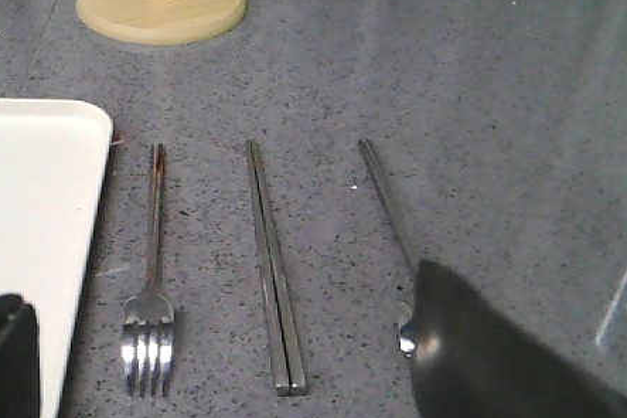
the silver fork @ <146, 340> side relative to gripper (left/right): Left.
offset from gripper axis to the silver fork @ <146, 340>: 3.7 centimetres left, then 12.9 centimetres down.
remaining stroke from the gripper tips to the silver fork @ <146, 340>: 17.7 centimetres.
